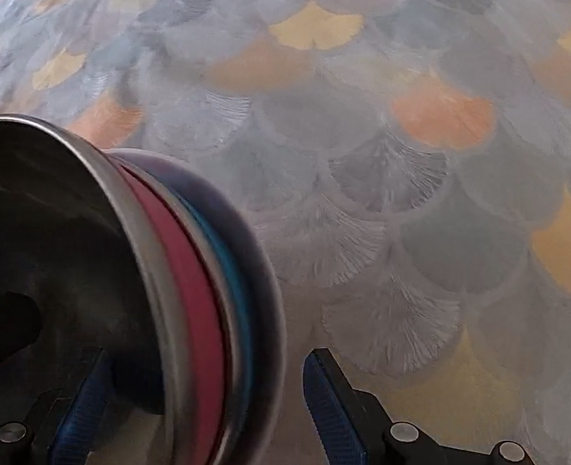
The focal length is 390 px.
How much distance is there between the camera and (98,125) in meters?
0.212

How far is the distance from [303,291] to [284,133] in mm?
78

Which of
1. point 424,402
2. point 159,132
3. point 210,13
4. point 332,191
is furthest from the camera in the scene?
point 210,13

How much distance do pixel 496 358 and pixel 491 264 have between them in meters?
0.039

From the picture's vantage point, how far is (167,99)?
208 mm

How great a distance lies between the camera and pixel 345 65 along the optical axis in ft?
0.646

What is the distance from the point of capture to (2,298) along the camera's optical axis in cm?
9.8

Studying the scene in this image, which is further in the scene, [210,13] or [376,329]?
[210,13]

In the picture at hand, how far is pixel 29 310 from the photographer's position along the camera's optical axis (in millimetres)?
105

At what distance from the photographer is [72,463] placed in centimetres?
6.4

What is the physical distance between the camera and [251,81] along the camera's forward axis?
7.96 inches

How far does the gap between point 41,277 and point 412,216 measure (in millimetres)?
149

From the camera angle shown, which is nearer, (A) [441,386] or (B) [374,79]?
(A) [441,386]

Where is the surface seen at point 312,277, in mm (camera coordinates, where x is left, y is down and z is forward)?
(-12, 18, 161)

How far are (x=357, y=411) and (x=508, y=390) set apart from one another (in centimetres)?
9.1

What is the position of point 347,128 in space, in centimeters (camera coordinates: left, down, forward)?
(-3.1, -5.0, 18.3)

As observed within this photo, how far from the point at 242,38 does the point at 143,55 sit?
69mm

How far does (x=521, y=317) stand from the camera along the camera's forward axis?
14.2 centimetres

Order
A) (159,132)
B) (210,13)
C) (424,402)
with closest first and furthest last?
(424,402)
(159,132)
(210,13)

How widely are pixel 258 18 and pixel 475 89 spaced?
0.448 feet

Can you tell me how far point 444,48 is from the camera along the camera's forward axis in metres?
0.192

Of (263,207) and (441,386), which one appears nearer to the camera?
(441,386)

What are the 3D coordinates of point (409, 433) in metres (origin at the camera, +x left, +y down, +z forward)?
(-0.030, 0.044, 0.077)
